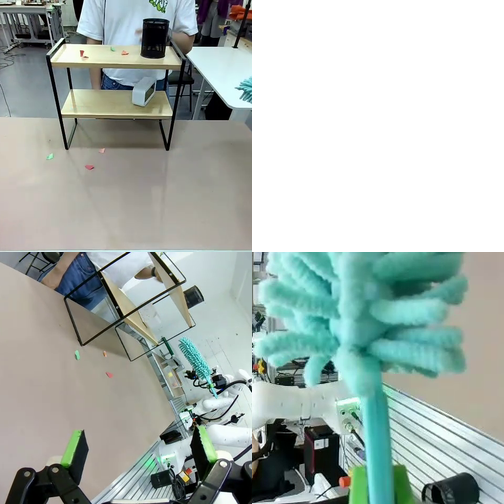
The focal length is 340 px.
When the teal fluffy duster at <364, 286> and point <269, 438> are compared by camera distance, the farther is point <269, 438>.
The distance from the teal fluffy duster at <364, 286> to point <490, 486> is 637 mm.
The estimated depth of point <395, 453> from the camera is 955 mm.
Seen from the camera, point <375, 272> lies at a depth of 106 mm.
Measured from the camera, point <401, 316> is 105 mm away.
